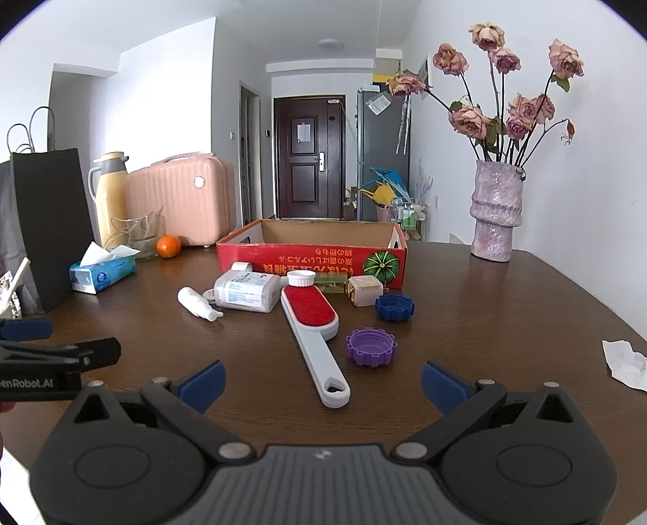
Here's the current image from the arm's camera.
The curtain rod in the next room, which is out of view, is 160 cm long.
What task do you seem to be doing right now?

I seem to be getting ready to pick up or sort small items, though my gripper isn't holding anything yet.

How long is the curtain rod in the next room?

160 cm

Is the purple lid at <370, 345> or is the red cardboard box at <259, 253> the farther one from the camera?

The red cardboard box

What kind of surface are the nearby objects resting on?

A dark brown tabletop

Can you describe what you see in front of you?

A dark brown table holds a mix of small items, including white plastic containers, a brush with a red pad, scalloped blue and purple pieces and an open red box. Behind them are a pink case, a yellow jug, an orange fruit, a black paper bag and a vase of dusty pink flowers. Further back, a dark door stands at the end of a white-walled room, and black gripper jaws with blue pads show in the foreground.

